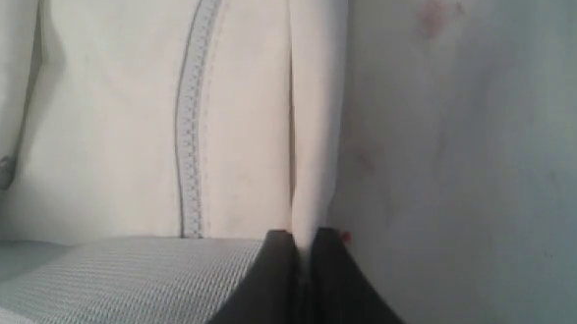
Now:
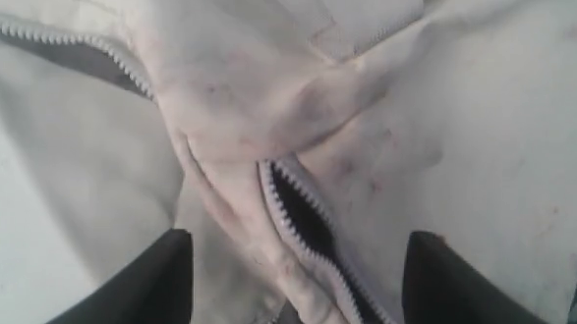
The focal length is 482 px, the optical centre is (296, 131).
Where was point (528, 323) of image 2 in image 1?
on the gripper
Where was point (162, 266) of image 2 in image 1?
on the gripper
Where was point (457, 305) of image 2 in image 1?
on the gripper
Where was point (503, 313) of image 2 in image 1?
on the gripper
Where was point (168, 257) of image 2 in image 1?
on the gripper
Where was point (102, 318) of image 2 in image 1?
on the gripper
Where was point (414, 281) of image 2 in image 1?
on the gripper
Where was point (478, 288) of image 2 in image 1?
on the gripper
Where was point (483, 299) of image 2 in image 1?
on the gripper
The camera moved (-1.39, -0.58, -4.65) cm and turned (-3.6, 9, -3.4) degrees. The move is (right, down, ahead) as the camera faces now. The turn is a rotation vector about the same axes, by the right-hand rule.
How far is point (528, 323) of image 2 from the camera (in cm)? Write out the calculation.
In image 1: it moves with the camera, so can't triangulate
Depth by eye: about 7.9 cm
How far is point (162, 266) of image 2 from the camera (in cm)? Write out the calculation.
In image 1: it moves with the camera, so can't triangulate
Depth by eye: about 9.4 cm
